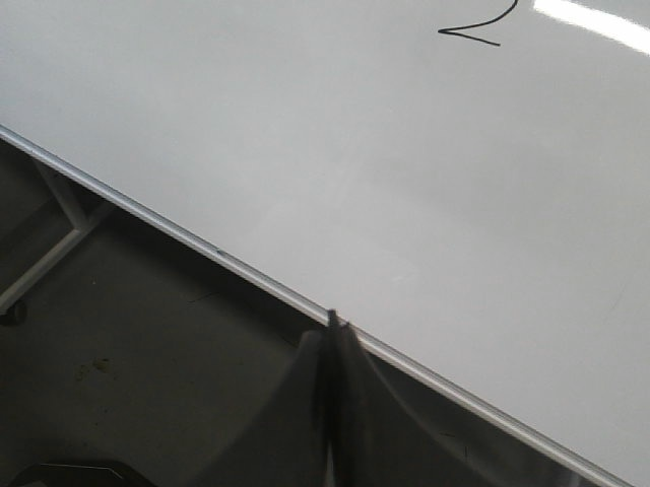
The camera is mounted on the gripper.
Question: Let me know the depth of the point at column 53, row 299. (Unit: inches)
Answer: ~49.8 inches

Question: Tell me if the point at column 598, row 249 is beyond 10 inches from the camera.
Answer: yes

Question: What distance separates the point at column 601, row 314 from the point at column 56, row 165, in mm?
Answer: ~596 millimetres

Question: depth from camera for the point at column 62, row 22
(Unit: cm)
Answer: ~53.7 centimetres

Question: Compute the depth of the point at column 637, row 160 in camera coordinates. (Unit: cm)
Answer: ~36.3 centimetres

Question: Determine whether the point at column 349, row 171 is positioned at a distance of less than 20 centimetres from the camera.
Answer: no

